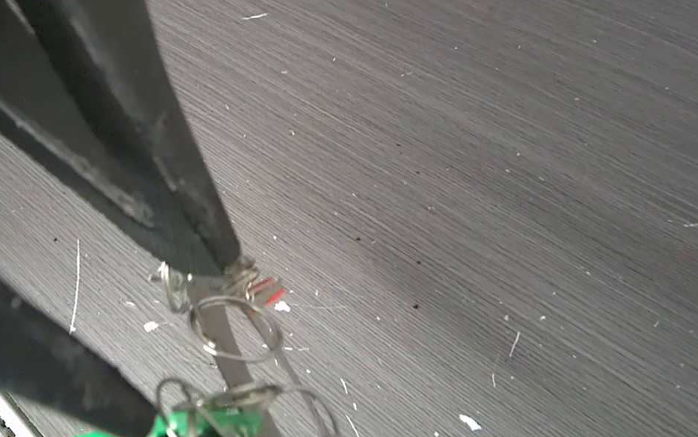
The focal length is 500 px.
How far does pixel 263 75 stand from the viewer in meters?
0.43

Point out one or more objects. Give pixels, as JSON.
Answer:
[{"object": "keyring", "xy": [232, 364]}]

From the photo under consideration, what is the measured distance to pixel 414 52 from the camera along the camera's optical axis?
1.427ft

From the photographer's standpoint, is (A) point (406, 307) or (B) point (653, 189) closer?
(A) point (406, 307)

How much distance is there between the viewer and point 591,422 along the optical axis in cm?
38.5

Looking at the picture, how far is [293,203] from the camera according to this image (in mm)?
404

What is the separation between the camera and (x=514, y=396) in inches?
15.18

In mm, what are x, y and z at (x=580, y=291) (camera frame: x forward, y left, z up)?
(402, -142, -43)

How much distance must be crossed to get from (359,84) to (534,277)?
0.18 metres

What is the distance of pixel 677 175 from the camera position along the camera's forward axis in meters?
0.42

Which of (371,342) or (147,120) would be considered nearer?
(147,120)

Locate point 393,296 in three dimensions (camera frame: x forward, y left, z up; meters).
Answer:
(0.394, -0.025, -0.052)

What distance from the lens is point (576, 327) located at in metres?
0.40

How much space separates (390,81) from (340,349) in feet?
0.66

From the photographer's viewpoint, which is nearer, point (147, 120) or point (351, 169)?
point (147, 120)

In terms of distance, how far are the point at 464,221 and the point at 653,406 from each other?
14.3 centimetres

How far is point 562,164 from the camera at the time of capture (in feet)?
1.38

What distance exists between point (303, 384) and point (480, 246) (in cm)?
15.7
